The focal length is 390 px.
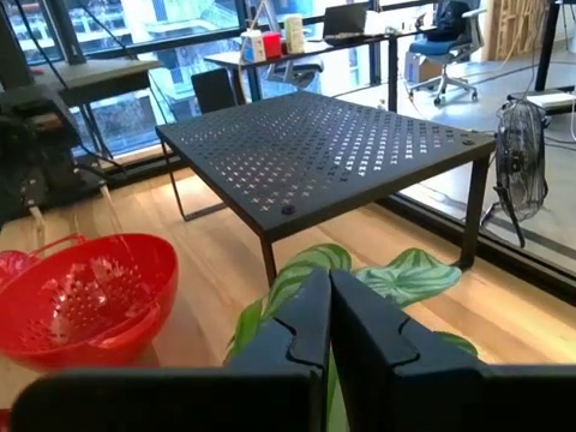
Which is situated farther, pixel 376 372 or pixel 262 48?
pixel 262 48

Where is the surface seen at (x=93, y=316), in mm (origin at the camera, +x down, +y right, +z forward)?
(88, -172, 345)

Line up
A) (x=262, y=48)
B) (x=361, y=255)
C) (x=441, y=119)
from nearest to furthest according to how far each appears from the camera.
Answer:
(x=361, y=255)
(x=262, y=48)
(x=441, y=119)

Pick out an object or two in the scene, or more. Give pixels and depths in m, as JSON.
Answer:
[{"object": "red perforated plastic colander", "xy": [75, 298], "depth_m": 0.352}]

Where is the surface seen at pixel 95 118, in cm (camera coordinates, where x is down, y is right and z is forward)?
(-81.9, -160.9, 326.8)

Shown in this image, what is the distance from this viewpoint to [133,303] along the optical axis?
13.74 inches

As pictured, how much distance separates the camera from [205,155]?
0.37m

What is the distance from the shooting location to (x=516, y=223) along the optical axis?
1.72 metres

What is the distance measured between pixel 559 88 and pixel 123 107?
372.1cm

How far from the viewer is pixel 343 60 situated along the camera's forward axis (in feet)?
12.39

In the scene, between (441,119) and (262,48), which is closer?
(262,48)

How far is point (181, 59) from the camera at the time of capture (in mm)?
3478

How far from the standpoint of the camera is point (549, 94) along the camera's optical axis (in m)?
3.08

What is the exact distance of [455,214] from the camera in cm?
43.6

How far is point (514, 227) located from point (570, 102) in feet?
5.95

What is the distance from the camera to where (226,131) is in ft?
1.40

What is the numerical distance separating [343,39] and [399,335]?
2.82 meters

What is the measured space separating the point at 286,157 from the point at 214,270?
17.2cm
